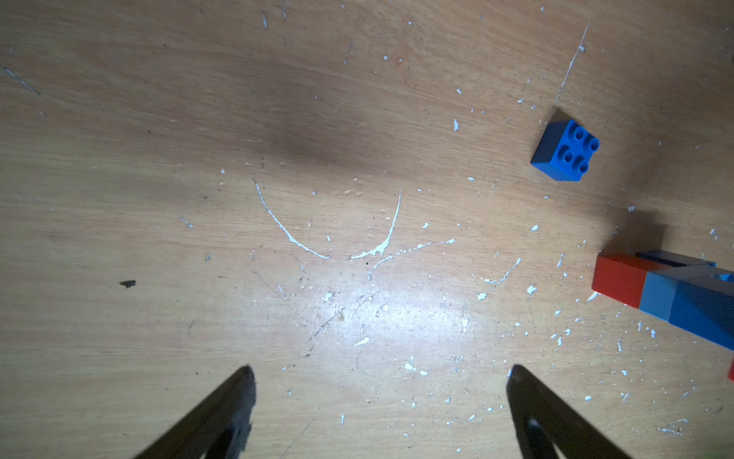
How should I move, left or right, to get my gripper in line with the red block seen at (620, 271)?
Right.

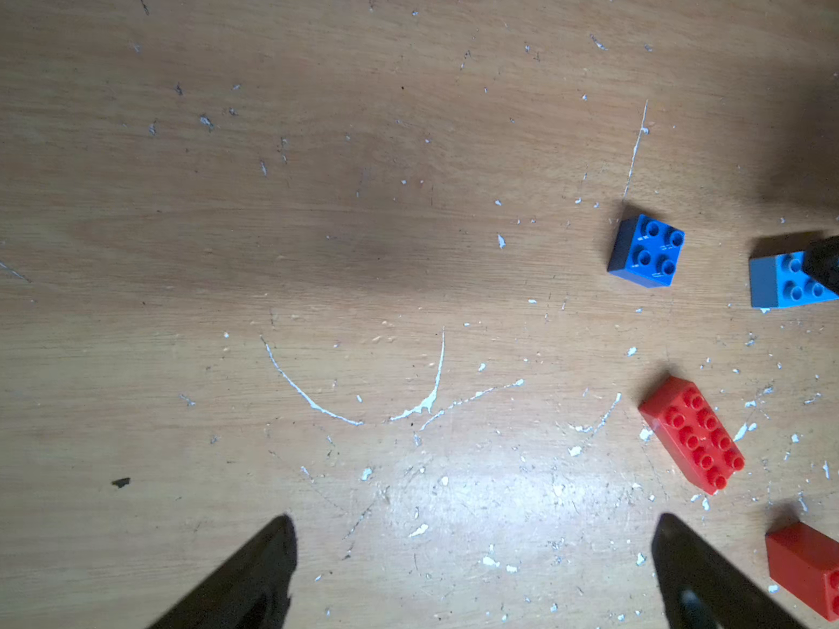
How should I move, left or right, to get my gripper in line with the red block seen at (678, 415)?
Right.

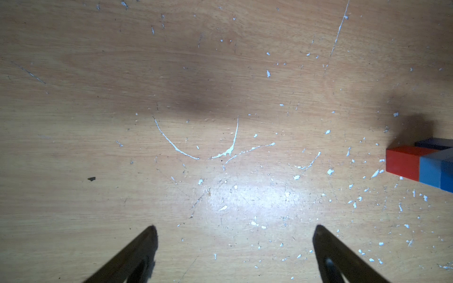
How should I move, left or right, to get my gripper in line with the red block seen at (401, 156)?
Right.

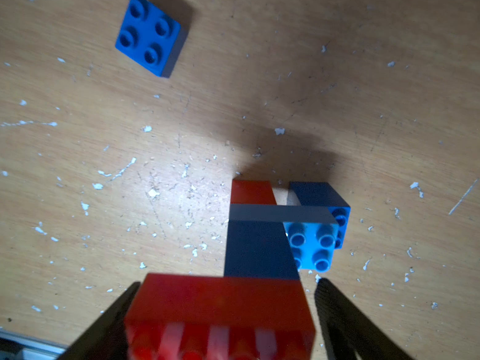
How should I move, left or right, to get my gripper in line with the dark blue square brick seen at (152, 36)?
Left.

